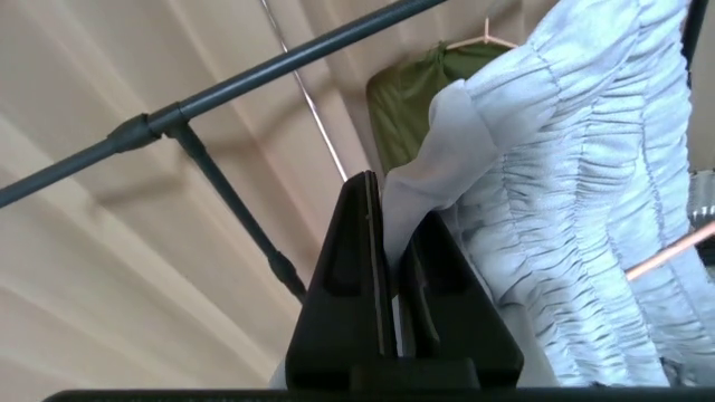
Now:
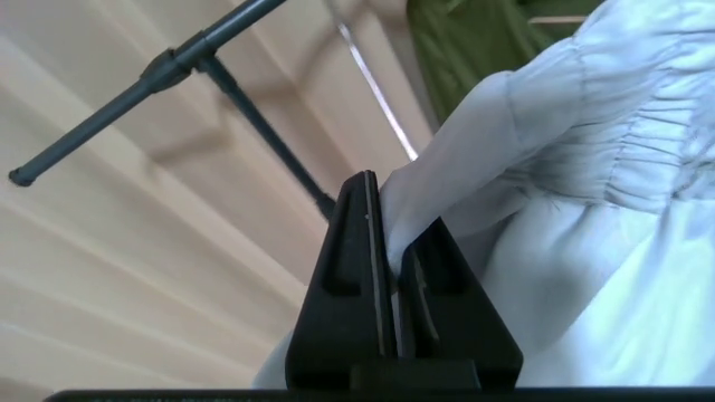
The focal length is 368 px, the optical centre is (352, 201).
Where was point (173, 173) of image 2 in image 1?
[118, 215]
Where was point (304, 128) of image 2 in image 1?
[260, 182]
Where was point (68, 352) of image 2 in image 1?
out of view
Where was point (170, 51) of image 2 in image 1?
[144, 116]
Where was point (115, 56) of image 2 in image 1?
[75, 99]
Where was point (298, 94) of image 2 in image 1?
[259, 148]
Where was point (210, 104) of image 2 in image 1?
[170, 154]
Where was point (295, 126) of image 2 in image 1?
[252, 179]
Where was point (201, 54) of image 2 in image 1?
[174, 123]
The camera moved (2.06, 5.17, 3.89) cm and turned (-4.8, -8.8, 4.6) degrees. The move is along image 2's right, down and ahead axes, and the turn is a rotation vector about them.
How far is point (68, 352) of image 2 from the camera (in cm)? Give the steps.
Same point in image 1: out of view, so can't triangulate
Estimated depth: about 100.1 cm
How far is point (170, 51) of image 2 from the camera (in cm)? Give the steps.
Same point in image 1: (144, 116)
Lens distortion: small
Without the rotation = (144, 116) rotated by (4.8, 8.8, -4.6) degrees = (203, 104)
Parallax in y = 104 - 51 = 53 px
Pixels from centre = 104 - 201 = -97 px
Depth = (focal length * move down - pixels from centre * move ahead) / parallax = (368 * 5.17 - (-97) * 3.89) / 53 = (1902.56 - (-377.33)) / 53 = 2279.89 / 53 = 43.0 cm
